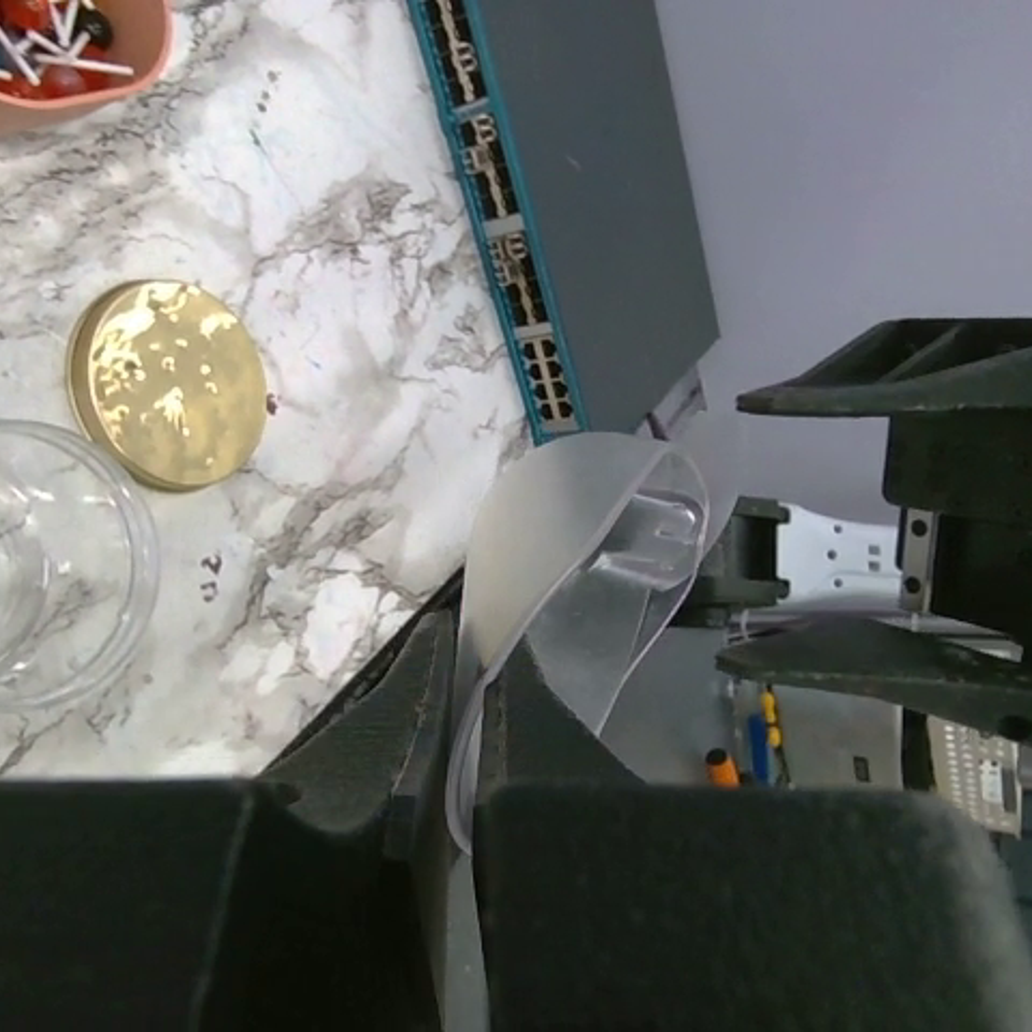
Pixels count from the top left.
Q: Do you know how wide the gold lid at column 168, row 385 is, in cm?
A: 8 centimetres
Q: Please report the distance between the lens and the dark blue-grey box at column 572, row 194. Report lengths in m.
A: 0.55 metres
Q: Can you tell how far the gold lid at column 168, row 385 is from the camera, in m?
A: 0.33 metres
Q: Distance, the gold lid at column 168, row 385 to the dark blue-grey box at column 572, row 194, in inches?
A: 13 inches
